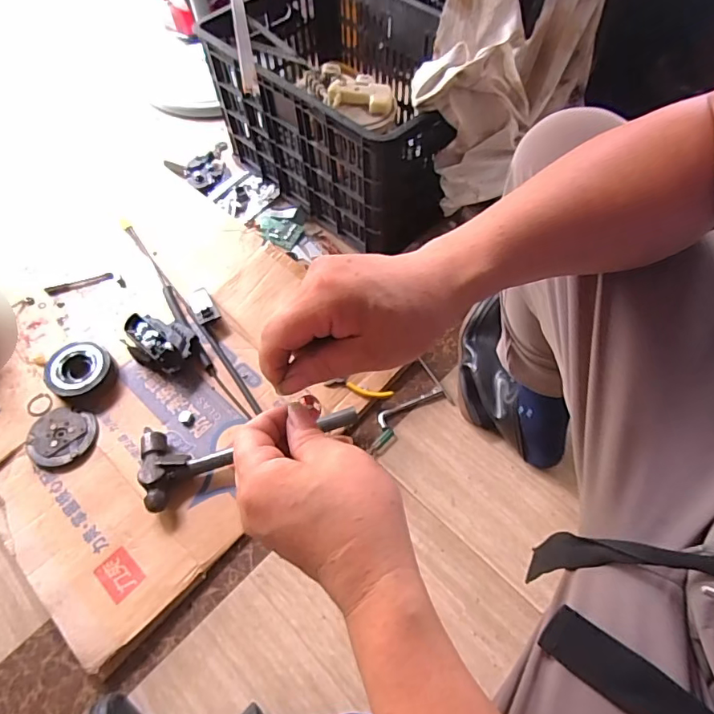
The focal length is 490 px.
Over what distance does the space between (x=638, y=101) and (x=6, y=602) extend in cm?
163.2

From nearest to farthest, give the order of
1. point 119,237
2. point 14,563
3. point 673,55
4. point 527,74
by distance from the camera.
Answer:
point 14,563
point 527,74
point 119,237
point 673,55

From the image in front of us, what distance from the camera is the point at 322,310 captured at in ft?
0.876

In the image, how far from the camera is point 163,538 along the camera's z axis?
714mm

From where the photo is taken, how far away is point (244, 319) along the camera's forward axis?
2.948ft

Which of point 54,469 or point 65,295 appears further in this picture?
point 65,295

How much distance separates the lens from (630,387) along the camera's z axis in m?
0.367

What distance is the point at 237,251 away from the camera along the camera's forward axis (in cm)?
96.8

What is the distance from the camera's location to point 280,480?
0.248 m

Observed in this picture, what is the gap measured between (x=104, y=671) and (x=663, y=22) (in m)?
1.732

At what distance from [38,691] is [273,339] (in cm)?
69.0

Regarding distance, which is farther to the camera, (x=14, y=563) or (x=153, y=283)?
(x=153, y=283)

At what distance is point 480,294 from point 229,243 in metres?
0.769

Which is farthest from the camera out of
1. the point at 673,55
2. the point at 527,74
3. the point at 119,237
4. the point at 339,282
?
the point at 673,55

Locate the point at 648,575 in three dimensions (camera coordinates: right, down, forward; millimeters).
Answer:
(192, 144, 325)

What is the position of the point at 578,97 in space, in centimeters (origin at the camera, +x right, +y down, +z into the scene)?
(46.5, -54.5, 103.6)

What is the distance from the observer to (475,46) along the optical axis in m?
0.876

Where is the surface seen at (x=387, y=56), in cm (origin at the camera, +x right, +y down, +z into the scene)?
(6.6, -65.8, 108.1)

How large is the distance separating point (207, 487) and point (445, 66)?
0.720 meters

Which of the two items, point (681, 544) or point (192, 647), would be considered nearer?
point (681, 544)

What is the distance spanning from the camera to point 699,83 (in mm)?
1202

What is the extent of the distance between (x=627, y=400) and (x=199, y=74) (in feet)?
4.348

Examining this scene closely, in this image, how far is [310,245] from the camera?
1.009 m
